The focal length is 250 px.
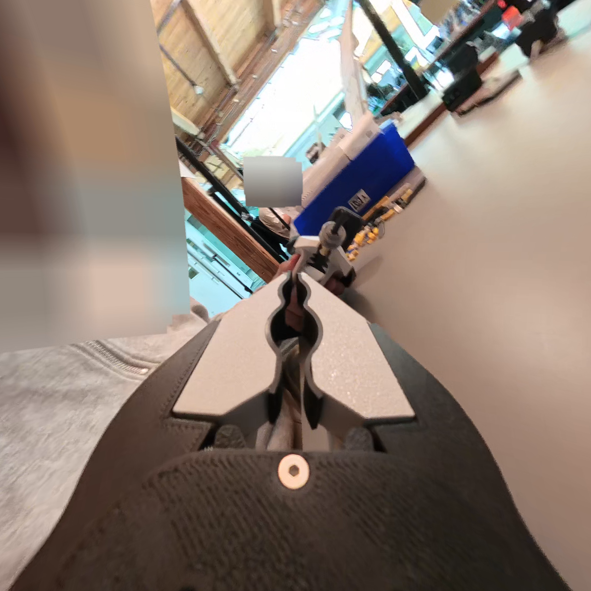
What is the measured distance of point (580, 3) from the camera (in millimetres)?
476

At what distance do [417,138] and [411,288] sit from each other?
682 mm

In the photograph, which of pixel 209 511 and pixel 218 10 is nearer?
pixel 209 511

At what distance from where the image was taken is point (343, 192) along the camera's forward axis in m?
0.55

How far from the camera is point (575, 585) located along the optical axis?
0.08 metres

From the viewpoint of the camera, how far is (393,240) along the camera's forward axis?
359mm

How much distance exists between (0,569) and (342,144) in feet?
2.05

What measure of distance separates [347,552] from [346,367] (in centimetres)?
4.2

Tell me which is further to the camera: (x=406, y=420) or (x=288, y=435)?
(x=288, y=435)

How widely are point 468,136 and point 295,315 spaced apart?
1.416ft

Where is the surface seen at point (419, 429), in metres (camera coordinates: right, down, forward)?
(0.030, 0.032, 0.061)

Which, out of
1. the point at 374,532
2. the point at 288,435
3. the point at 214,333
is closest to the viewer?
the point at 374,532

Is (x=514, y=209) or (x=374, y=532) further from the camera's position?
(x=514, y=209)

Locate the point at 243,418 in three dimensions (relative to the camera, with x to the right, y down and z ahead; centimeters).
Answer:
(-1.4, 3.2, 6.6)

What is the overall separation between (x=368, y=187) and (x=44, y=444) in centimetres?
59.7

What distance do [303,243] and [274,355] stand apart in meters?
0.18

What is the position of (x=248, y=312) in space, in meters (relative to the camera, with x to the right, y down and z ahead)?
(-0.018, 0.006, 0.099)

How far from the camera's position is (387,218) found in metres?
0.43

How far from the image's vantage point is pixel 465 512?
4.5 cm

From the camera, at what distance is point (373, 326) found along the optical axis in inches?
3.69

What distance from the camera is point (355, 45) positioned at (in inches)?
40.18

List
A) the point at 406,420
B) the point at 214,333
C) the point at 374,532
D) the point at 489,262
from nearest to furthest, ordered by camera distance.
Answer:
1. the point at 374,532
2. the point at 406,420
3. the point at 214,333
4. the point at 489,262

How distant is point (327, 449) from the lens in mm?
184
